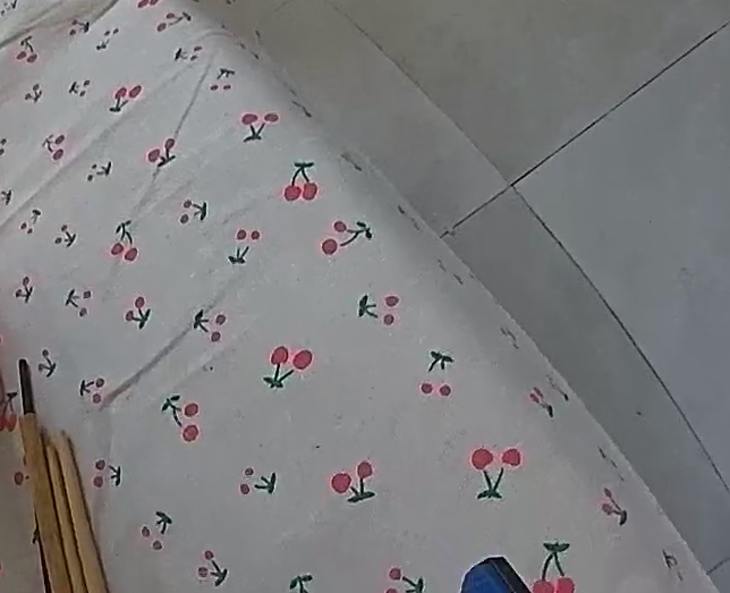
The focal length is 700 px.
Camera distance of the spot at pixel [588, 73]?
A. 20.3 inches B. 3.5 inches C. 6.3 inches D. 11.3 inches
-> A.
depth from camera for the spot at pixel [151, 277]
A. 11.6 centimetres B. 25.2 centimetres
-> B.
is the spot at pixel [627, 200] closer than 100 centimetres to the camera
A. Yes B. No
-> A.
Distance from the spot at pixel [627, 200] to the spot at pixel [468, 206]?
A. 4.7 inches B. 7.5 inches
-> A.
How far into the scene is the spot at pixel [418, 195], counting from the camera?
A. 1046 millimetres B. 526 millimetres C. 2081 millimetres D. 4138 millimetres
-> B.
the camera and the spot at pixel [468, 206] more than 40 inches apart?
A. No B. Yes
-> A.
